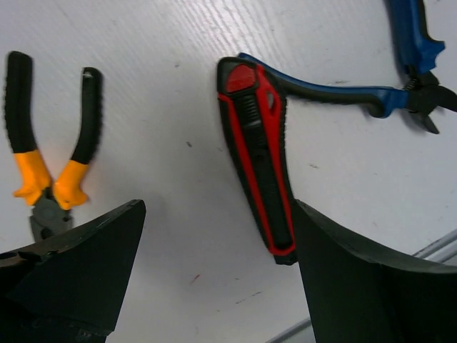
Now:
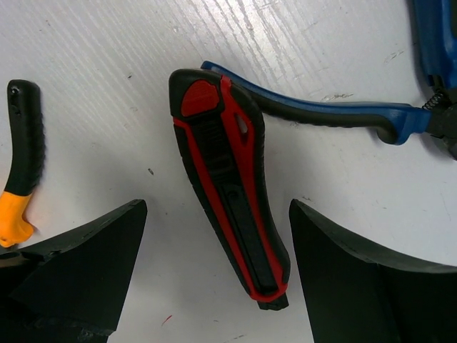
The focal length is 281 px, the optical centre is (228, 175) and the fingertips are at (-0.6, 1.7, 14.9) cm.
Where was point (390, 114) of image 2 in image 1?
[378, 93]
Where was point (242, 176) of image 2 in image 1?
[269, 140]
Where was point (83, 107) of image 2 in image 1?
[137, 91]
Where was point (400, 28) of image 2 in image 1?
[383, 31]
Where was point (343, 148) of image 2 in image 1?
[342, 124]
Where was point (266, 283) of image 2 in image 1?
[281, 239]
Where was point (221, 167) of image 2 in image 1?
[253, 132]
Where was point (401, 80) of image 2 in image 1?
[385, 70]
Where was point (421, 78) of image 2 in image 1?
[400, 69]
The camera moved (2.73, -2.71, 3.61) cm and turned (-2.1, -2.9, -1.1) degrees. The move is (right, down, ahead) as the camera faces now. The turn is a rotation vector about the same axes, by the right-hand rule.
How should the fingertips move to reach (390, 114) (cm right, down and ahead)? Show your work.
Match in image 1: (378, 93)
Lens distortion: small
Corrected for the turn = (378, 93) rotated by (2.1, 2.9, 1.1) degrees = (400, 82)
Disparity in y = 82 - 114 = -32 px
Pixels from centre = 82 - 175 = -93 px
Depth = (focal length * move down - pixels from centre * move ahead) / disparity = (281 * (-2.71) - (-93) * 3.61) / (-32) = (-761.51 - (-335.73)) / (-32) = -425.78 / (-32) = 13.3 cm
Right of the camera = (x - centre x) * depth / focal length = (390 - 228) * 13.3 / 281 = 7.7 cm
Down from the camera = (y - centre y) * depth / focal length = (114 - 175) * 13.3 / 281 = -2.9 cm
From the fingertips = (right, down, depth) - fingertips = (7.7, -2.9, 13.3) - (-0.6, 1.7, 14.9) = (8.3, -4.6, -1.6) cm
Is that point where the fingertips would close? no
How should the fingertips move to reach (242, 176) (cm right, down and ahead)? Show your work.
Match in image 1: (269, 140)
Lens distortion: small
Corrected for the turn = (269, 140) rotated by (2.1, 2.9, 1.1) degrees = (285, 130)
Disparity in y = 130 - 176 = -46 px
Pixels from centre = 130 - 175 = -45 px
Depth = (focal length * move down - pixels from centre * move ahead) / disparity = (281 * (-2.71) - (-45) * 3.61) / (-46) = (-761.51 - (-162.45)) / (-46) = -599.06 / (-46) = 13.0 cm
Right of the camera = (x - centre x) * depth / focal length = (242 - 228) * 13.0 / 281 = 0.6 cm
Down from the camera = (y - centre y) * depth / focal length = (176 - 175) * 13.0 / 281 = 0.0 cm
From the fingertips = (right, down, depth) - fingertips = (0.6, 0.0, 13.0) - (-0.6, 1.7, 14.9) = (1.2, -1.7, -1.9) cm
Is that point where the fingertips would close? no
